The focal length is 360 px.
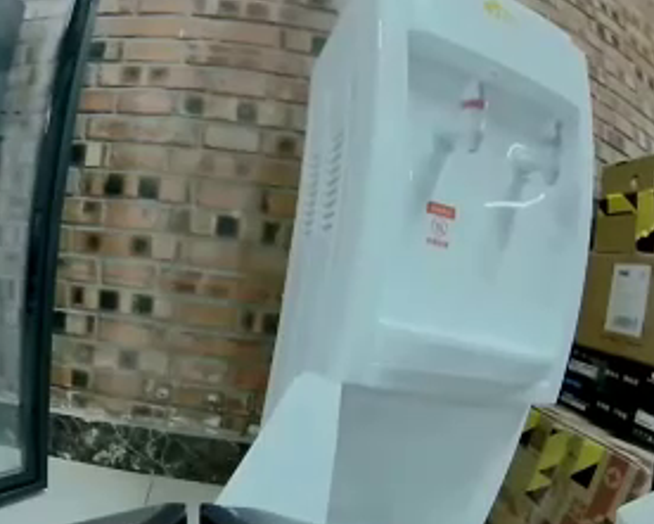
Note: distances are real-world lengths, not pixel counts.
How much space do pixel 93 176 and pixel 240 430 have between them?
62.9 cm

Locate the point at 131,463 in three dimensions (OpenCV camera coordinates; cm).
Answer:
(-40.3, 43.9, 61.0)

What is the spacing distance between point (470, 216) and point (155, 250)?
549 millimetres

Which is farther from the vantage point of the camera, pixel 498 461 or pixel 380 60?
pixel 498 461

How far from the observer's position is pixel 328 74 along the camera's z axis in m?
0.505

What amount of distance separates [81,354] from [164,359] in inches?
7.28

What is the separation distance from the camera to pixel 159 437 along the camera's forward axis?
637 millimetres

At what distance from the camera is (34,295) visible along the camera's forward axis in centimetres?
43.8

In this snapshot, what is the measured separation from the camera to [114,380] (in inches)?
24.49

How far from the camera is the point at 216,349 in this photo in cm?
68.8

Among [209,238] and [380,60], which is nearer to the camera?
[380,60]

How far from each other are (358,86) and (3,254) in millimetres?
550

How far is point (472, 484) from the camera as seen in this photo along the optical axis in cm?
42.8

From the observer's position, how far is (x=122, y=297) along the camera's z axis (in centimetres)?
63.2

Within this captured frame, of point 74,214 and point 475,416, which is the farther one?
point 74,214

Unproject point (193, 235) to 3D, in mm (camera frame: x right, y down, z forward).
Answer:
(-259, -58, 678)

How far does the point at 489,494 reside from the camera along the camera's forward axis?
17.23 inches
